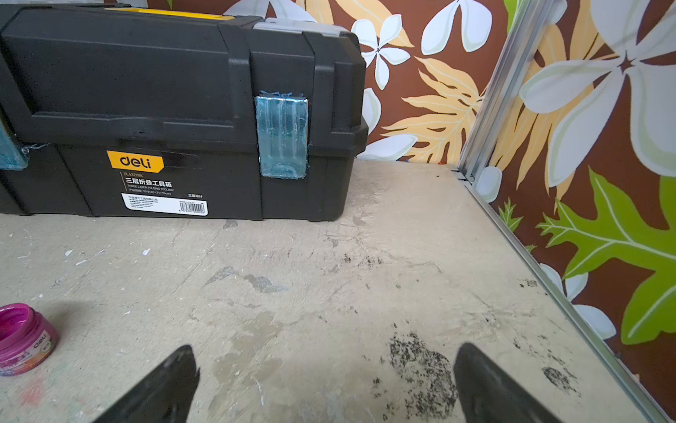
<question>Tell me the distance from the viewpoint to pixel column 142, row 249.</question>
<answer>25.7 cm.</answer>
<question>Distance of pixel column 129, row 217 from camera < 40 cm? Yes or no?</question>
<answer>Yes.</answer>
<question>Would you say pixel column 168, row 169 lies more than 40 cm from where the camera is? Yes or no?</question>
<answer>No.</answer>
